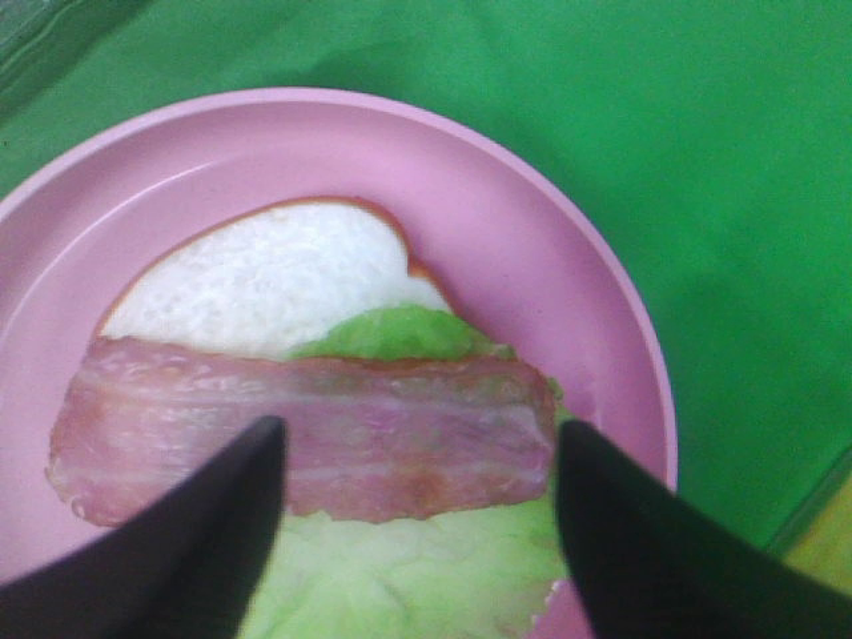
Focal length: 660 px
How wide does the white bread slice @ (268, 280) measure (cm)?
About 3.7 centimetres.
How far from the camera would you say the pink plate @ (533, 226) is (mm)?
About 190 millimetres.
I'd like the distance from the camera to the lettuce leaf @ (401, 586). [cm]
About 18.5 centimetres.
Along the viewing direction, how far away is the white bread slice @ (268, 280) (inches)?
About 7.0 inches.
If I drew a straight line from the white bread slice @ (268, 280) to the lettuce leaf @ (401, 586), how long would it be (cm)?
About 9.2 centimetres.
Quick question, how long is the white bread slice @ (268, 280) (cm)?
About 8.1 centimetres.
